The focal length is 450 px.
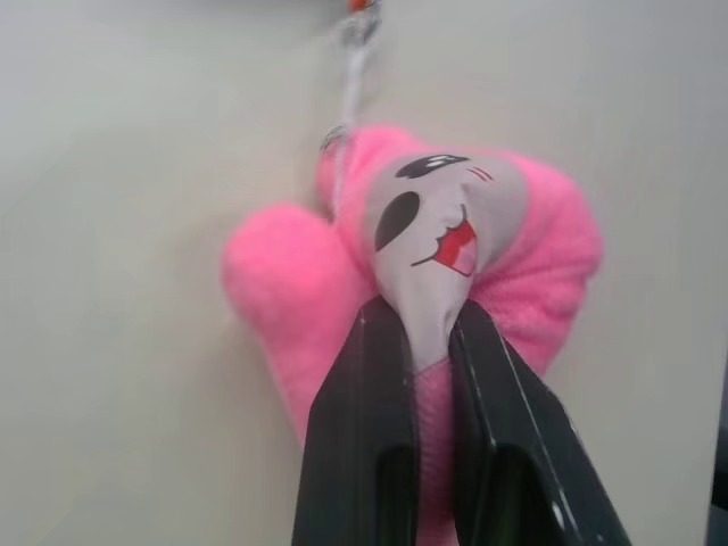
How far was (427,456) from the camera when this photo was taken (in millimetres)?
67

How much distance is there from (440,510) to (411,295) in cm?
3.3

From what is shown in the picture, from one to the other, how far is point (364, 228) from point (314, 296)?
0.058ft

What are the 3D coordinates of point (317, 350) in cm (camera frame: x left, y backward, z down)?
(0.9, -9.2, 1.6)

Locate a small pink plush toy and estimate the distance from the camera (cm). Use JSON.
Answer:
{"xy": [489, 229], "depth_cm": 8.8}

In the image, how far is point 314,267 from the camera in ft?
0.32

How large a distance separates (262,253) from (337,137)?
0.06 meters

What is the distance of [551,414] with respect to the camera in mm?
61

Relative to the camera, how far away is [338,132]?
13.9cm

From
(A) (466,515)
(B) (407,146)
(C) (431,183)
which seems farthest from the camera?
(B) (407,146)

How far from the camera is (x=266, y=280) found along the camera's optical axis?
0.306 feet

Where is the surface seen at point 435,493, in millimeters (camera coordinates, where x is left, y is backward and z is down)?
(-11, -67, 33)

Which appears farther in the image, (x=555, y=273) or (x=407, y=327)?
(x=555, y=273)

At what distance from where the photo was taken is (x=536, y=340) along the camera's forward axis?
0.313 ft

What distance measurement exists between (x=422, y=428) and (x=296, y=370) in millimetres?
34

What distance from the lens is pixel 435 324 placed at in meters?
0.07

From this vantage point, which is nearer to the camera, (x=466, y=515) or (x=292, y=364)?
(x=466, y=515)

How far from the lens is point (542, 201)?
0.321 feet
